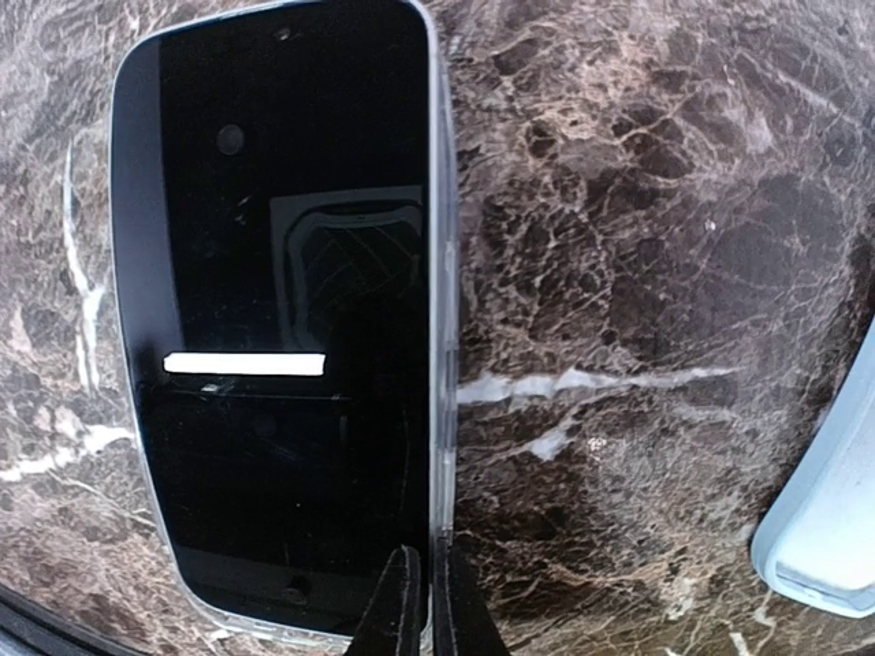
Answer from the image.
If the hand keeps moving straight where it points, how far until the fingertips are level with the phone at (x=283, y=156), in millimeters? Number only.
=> 25
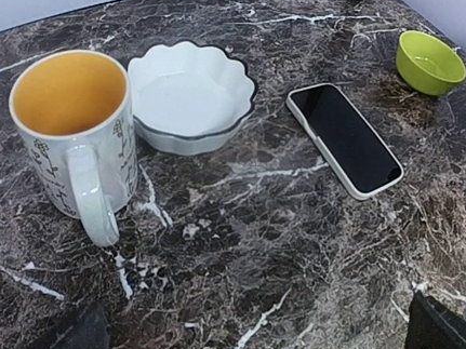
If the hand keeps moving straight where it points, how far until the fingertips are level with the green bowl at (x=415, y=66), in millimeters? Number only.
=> 393
